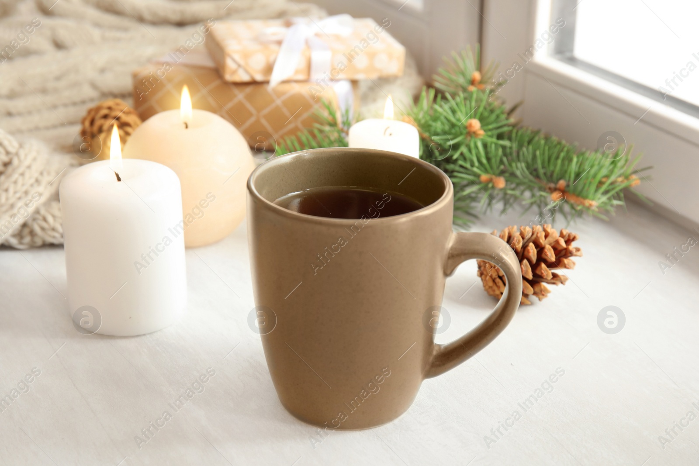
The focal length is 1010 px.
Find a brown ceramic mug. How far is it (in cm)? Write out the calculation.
Position in the image: (361, 286)
Endpoints: (354, 150), (367, 426)
Span in pixels = sqrt((367 - 354)^2 + (426 - 150)^2) = 276 px
Real span ≈ 11.9 cm
Depth = focal length * real span / span in pixels = 1010 * 11.9 / 276 = 43.5 cm
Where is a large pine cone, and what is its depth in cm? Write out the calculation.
Position in the image: (533, 260)
Endpoints: (483, 284), (577, 237)
Span in pixels = sqrt((577 - 483)^2 + (284 - 237)^2) = 105 px
Real span ≈ 5.5 cm
Depth = focal length * real span / span in pixels = 1010 * 5.5 / 105 = 52.9 cm
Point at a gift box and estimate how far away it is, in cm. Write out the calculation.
Position in the image: (237, 98)
Endpoints: (133, 81), (357, 107)
Span in pixels = sqrt((357 - 133)^2 + (107 - 81)^2) = 226 px
Real span ≈ 15.3 cm
Depth = focal length * real span / span in pixels = 1010 * 15.3 / 226 = 68.4 cm
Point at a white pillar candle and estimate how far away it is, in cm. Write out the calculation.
Position in the image: (124, 244)
Endpoints: (114, 127), (131, 335)
Span in pixels = sqrt((131 - 114)^2 + (335 - 127)^2) = 209 px
Real span ≈ 10.4 cm
Depth = focal length * real span / span in pixels = 1010 * 10.4 / 209 = 50.3 cm
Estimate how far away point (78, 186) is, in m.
0.500
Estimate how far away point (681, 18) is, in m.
0.580
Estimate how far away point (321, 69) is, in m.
0.679
